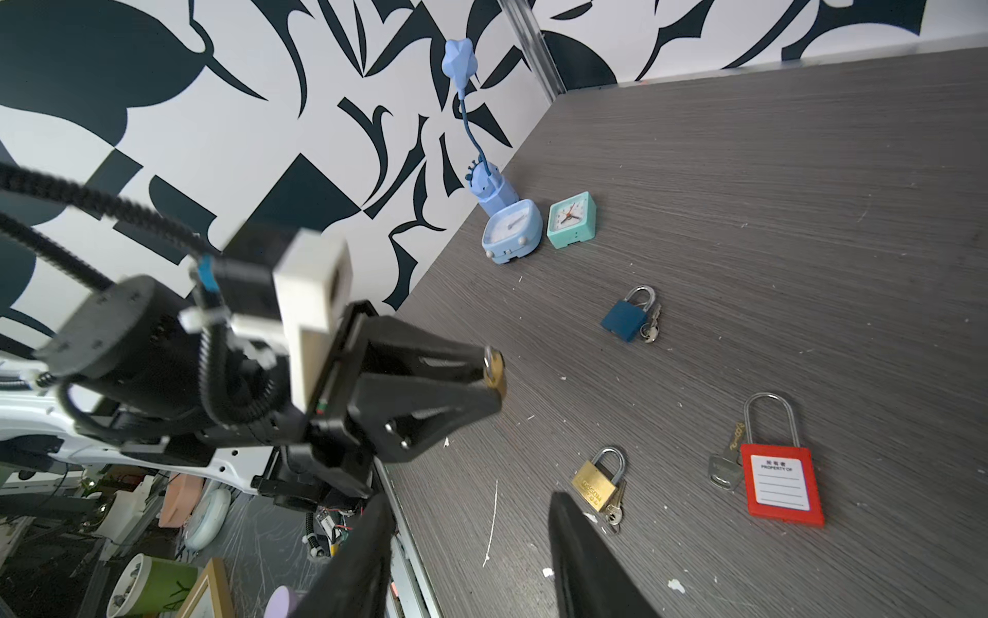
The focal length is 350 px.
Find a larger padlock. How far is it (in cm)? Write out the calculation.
Position in the image: (625, 318)
Endpoints: (614, 333), (652, 288)
Apparent size = sqrt((652 - 614)^2 + (333 - 288)^2) = 59 px
True size ≈ 6.8 cm
Depth = focal length * true size / apparent size = 350 * 6.8 / 59 = 40.3 cm
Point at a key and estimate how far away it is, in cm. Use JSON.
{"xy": [725, 473], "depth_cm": 27.3}
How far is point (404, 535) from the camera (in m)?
0.431
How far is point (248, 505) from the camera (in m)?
0.685
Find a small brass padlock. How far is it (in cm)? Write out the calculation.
Position in the image: (592, 483)
Endpoints: (584, 498), (621, 451)
Apparent size = sqrt((621 - 584)^2 + (498 - 451)^2) = 60 px
True size ≈ 5.3 cm
Depth = focal length * true size / apparent size = 350 * 5.3 / 60 = 30.9 cm
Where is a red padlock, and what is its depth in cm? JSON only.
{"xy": [780, 479], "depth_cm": 23.9}
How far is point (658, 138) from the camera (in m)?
0.496
